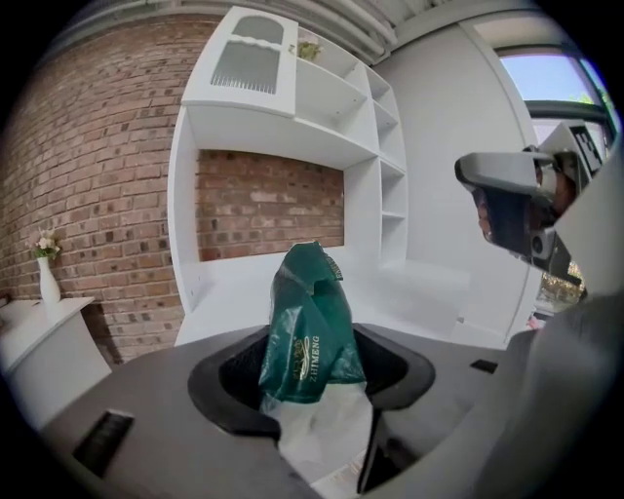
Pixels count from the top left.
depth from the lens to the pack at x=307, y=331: 8.4cm
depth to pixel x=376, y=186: 60.9cm
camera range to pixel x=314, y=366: 7.3cm
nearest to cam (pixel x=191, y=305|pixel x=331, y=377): pixel x=331, y=377
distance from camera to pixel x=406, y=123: 81.1cm
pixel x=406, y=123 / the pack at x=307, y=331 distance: 143.5cm
